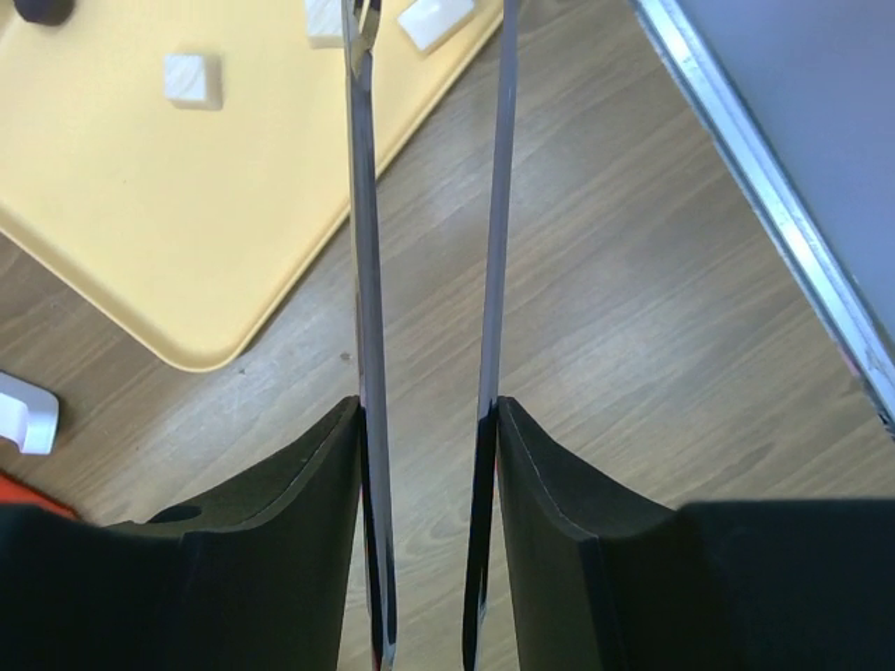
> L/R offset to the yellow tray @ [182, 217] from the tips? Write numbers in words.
Left by six inches.
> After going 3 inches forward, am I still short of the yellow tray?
Yes.
